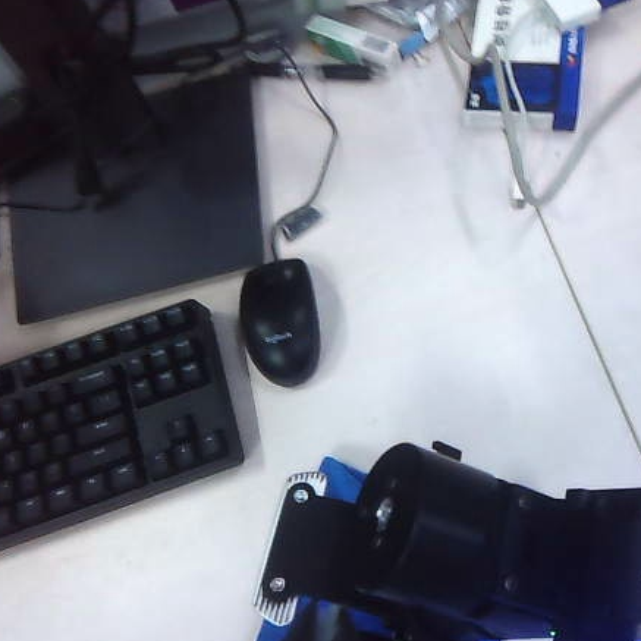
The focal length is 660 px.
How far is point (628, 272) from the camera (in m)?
0.52
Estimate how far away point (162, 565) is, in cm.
49.0
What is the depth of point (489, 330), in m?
0.52
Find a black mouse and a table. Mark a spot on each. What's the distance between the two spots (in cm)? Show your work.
Black mouse: at (279, 321), depth ≈ 51.2 cm
Table: at (437, 332), depth ≈ 52.8 cm
Gap in the image plane ≈ 12.3 cm
Depth gap = 52.8 - 51.2 = 1.6 cm
Distance = √(gap in the image plane² + depth gap²) = √(12.3² + 1.6²) = 12.4 cm
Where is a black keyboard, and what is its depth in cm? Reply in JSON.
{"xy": [57, 420], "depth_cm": 50.5}
